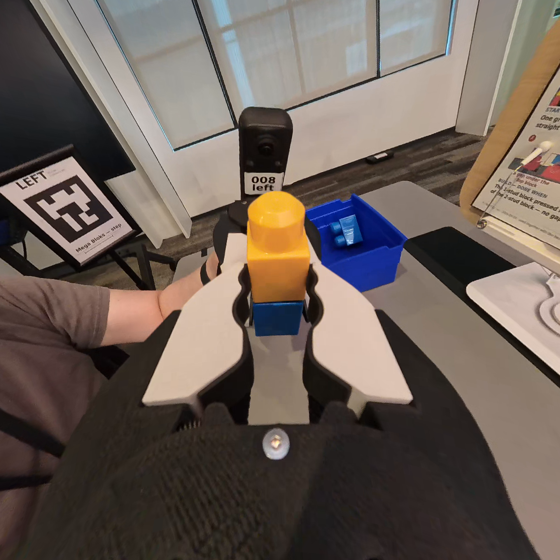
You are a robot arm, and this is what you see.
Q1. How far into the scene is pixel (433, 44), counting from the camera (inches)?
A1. Seen from the camera, pixel (433, 44) lies at a depth of 92.2 in.

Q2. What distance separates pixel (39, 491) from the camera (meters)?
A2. The depth of pixel (39, 491) is 0.296 m.

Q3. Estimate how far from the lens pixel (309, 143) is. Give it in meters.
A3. From where the picture was taken, pixel (309, 143) is about 2.628 m away.

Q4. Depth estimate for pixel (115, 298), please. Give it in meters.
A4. Pixel (115, 298) appears at a camera distance of 0.415 m.

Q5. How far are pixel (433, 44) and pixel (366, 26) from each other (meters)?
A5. The vector from pixel (433, 44) to pixel (366, 26) has a length of 0.744 m.

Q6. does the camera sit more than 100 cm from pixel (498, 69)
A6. yes

